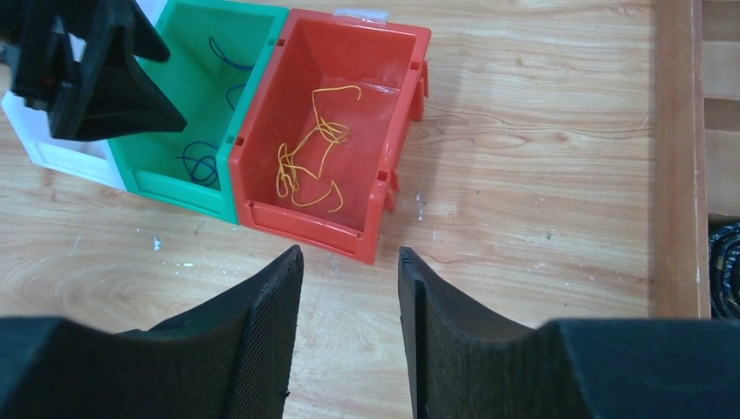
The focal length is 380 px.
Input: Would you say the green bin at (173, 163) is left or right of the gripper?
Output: left
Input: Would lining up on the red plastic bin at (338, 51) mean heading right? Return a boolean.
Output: false
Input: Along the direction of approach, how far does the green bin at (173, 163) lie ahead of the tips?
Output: 19.2 centimetres
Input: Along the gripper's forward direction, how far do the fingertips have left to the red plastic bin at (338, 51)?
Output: 23.5 centimetres
